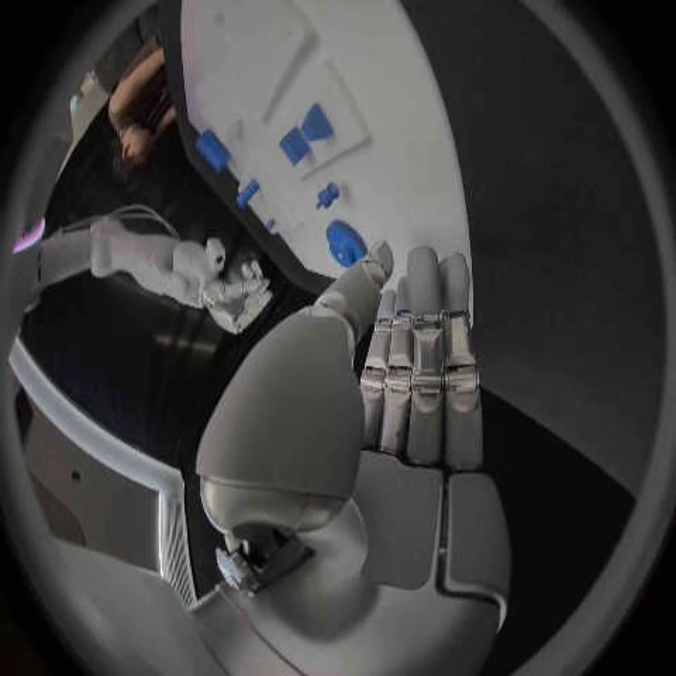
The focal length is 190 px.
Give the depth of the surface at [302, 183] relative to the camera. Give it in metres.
About 0.188 m.

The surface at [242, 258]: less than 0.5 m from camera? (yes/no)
No.

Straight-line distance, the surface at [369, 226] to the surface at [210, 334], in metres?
About 1.313 m.

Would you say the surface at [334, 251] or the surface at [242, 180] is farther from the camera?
The surface at [242, 180].

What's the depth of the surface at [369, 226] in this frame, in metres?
About 0.175 m.

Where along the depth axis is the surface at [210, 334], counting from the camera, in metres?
About 1.123 m.

